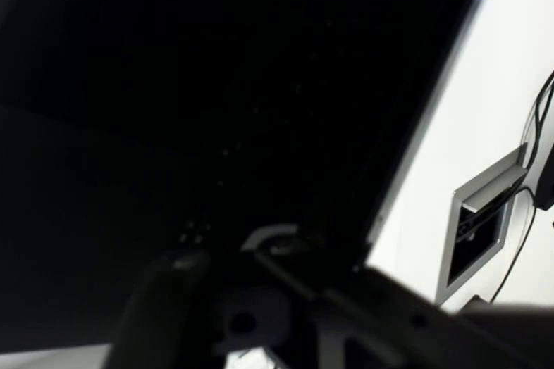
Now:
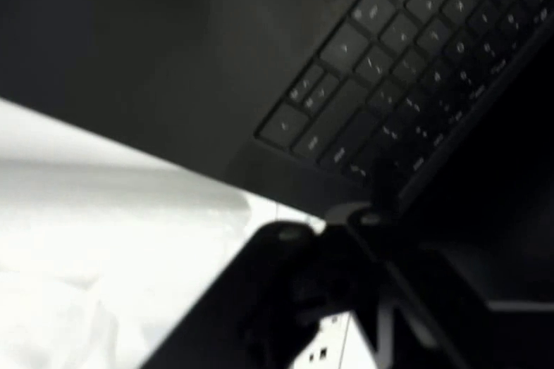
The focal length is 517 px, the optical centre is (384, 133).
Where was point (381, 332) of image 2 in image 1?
on the gripper
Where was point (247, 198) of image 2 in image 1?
hidden
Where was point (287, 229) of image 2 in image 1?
on the gripper
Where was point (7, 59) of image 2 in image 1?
out of view
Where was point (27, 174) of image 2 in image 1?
out of view
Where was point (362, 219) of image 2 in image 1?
on the gripper
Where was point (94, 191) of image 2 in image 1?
out of view
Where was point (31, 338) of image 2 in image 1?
out of view
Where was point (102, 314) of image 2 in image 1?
out of view
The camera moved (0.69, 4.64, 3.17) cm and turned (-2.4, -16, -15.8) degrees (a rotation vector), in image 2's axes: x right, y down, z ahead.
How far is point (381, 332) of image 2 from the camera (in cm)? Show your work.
In image 1: it moves with the camera, so can't triangulate
Depth by eye ~ 10.8 cm
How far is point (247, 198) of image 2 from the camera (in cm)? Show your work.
In image 1: hidden, so can't triangulate
Depth by eye ~ 26.9 cm
